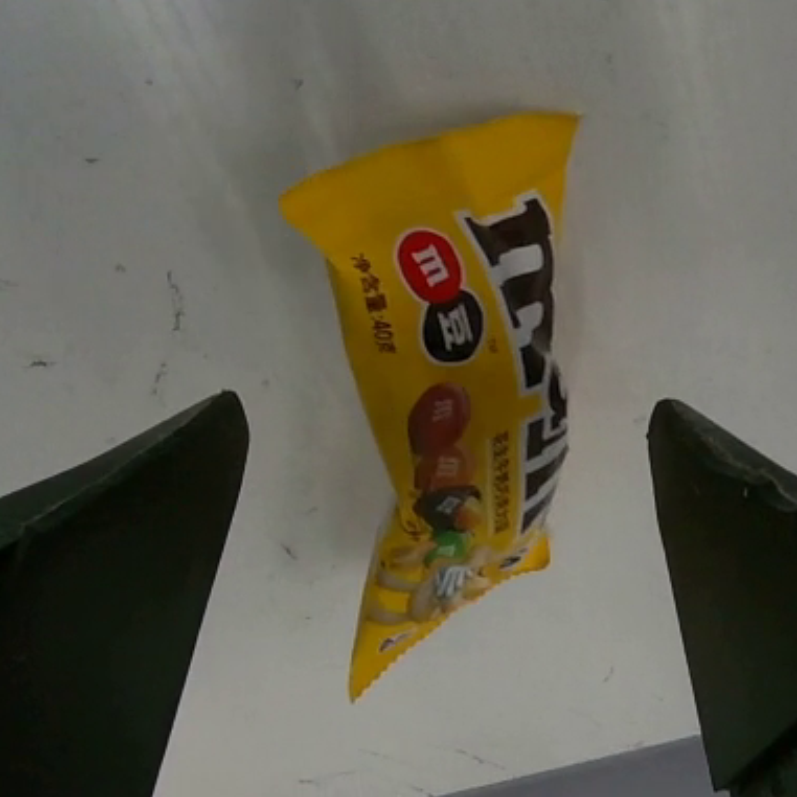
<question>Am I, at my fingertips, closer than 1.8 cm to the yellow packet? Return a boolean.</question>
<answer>False</answer>
